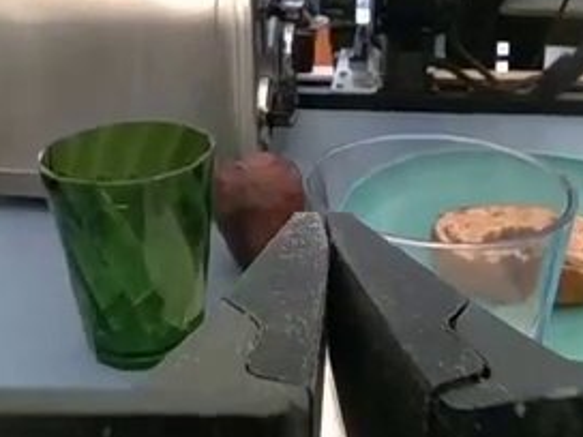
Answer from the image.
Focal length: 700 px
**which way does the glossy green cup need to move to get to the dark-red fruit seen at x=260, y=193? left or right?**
right

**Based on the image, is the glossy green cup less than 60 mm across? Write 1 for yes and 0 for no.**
0

